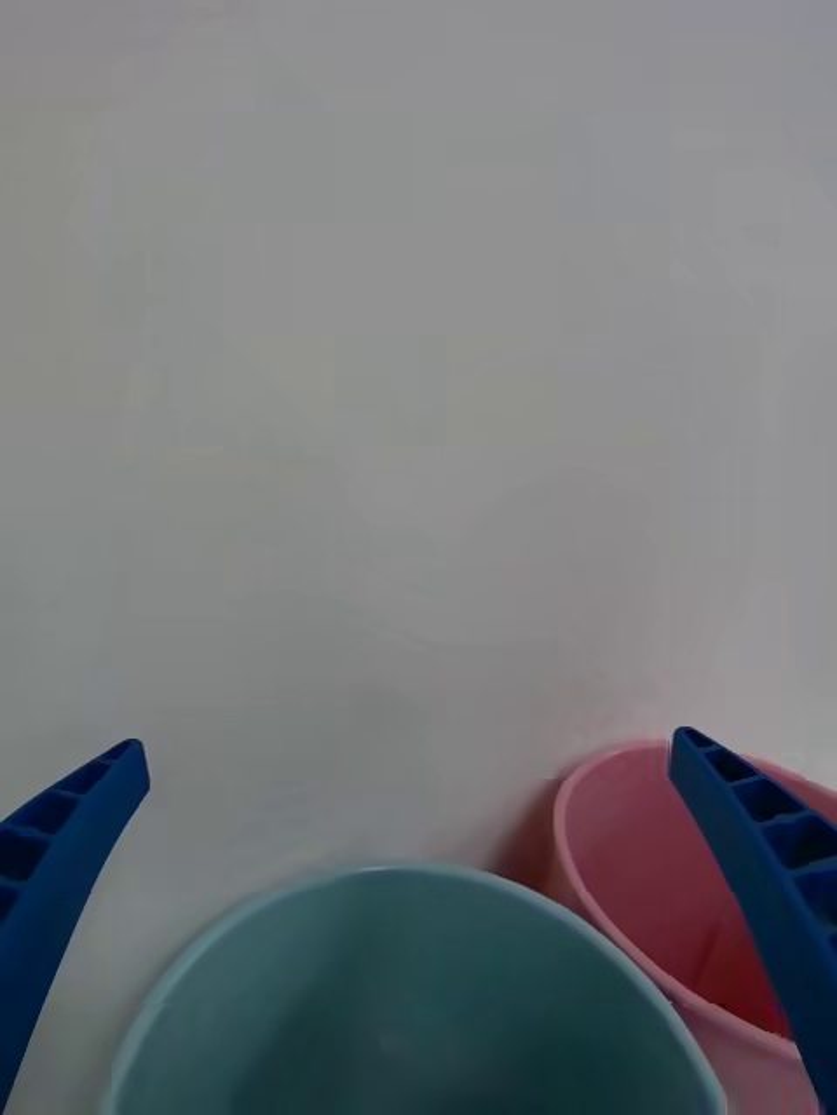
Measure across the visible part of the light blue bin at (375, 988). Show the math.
Physical size ≈ 15.1 cm
Edge pixels: (156, 990), (656, 990)
Size in pixels = 656 - 156 = 500 px
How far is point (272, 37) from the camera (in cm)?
14.9
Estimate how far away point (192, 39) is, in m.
0.142
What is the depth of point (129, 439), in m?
0.161
